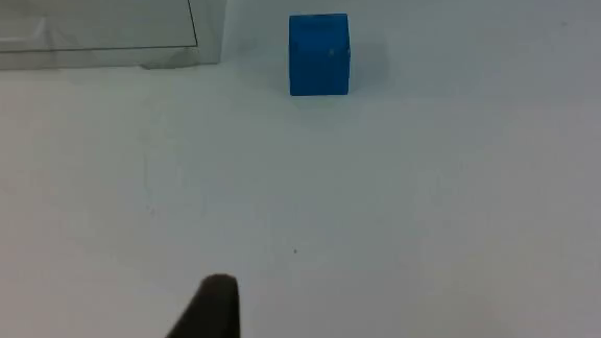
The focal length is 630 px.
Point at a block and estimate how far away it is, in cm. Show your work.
Position in the image: (319, 53)
Endpoints: (318, 14), (320, 95)
Size in the image = √((320 − 318)² + (95 − 14)²) = 81 px
True size ≈ 6.8 cm
Distance = focal length × true size ÷ size in the image = 630 × 6.8 ÷ 81 = 52.9 cm
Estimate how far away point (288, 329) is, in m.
0.414
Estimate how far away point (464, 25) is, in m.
0.591
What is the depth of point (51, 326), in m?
0.427
